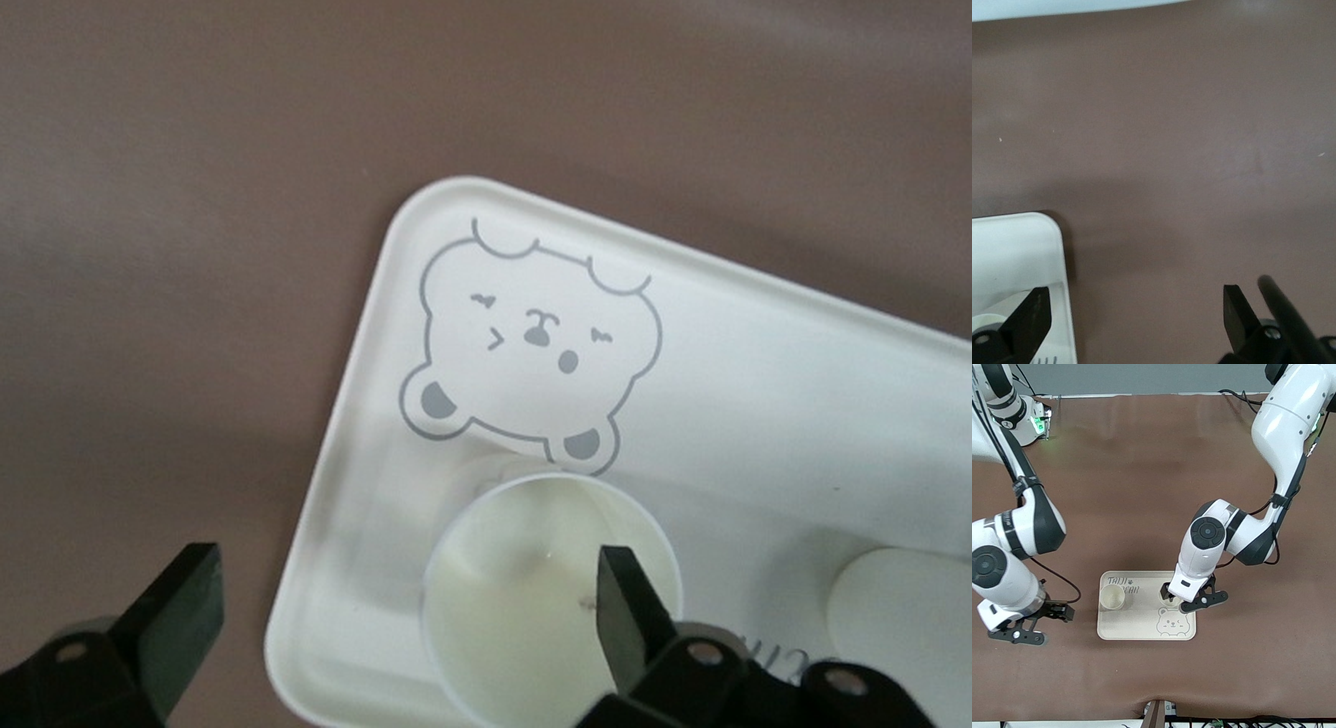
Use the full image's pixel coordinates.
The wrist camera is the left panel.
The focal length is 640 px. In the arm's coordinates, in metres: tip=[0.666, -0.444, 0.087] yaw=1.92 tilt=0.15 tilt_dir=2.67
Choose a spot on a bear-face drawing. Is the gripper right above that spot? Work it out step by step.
Bear-face drawing: at (535, 342)
Where the gripper would land: (400, 499)
Offset right in the image ≈ 0.056 m
Offset up in the image ≈ 0.061 m
Image right, in the arm's axes = (cos(yaw), sin(yaw)) = (cos(1.92), sin(1.92)) = (-0.342, 0.940)
Image up, in the arm's axes = (-sin(yaw), cos(yaw)) = (-0.940, -0.342)
Move = offset right × image right + offset up × image up = 0.056 × (-0.342, 0.940) + 0.061 × (-0.940, -0.342) = (-0.076, 0.032) m
Target = tip + move = (0.666, -0.444) + (-0.076, 0.032) = (0.590, -0.412) m
Distance to move = √((-0.076)² + 0.032²) = 0.082 m
Lined up (within 0.02 m)? 0.082 ≥ 0.02, so no
